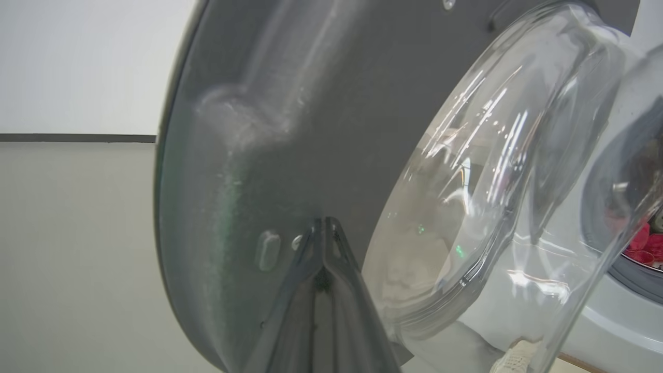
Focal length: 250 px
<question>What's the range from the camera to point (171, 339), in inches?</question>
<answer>19.1</answer>
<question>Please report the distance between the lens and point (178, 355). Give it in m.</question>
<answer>0.470</answer>
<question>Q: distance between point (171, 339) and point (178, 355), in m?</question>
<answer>0.035</answer>
